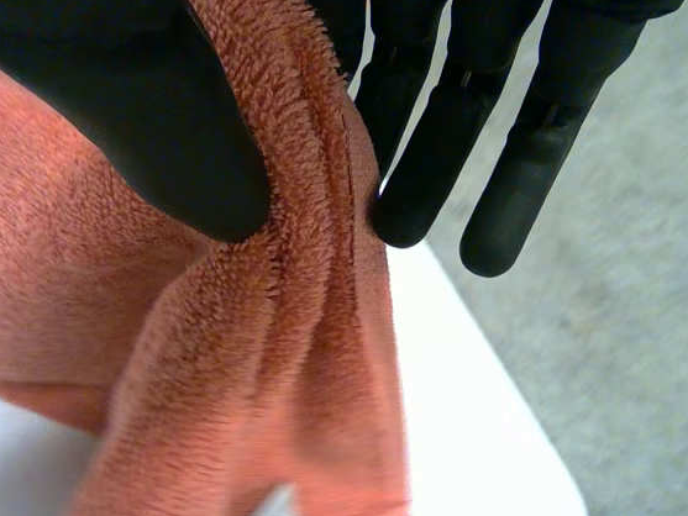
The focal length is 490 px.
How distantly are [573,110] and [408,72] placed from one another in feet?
0.145

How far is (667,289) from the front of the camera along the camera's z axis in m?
0.568

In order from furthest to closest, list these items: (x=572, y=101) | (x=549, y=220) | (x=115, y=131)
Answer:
(x=549, y=220) → (x=572, y=101) → (x=115, y=131)

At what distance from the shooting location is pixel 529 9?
0.117 meters

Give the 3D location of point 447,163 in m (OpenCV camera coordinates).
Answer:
(0.028, -0.025, 0.132)

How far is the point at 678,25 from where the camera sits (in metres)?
0.523

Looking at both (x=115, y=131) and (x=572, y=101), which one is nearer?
(x=115, y=131)

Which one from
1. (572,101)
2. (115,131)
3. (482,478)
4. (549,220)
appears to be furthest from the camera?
(549,220)

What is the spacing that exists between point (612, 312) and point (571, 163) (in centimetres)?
19.3

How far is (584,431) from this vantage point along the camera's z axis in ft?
2.118

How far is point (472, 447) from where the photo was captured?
52.5cm

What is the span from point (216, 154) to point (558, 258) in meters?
0.630

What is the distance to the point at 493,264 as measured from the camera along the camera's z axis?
0.398 ft

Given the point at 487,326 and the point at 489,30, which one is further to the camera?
the point at 487,326

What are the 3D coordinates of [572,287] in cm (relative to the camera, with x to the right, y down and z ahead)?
(29.3, 3.7, 62.5)

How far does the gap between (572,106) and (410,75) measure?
0.141 feet

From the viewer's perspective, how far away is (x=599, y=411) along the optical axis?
63.1 centimetres

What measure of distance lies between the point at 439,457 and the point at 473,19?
44.1 cm

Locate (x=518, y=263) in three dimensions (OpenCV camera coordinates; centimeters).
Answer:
(23.5, 0.7, 65.8)

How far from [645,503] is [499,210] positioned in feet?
2.259

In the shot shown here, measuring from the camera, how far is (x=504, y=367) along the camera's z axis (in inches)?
27.22

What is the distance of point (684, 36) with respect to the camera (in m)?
0.522
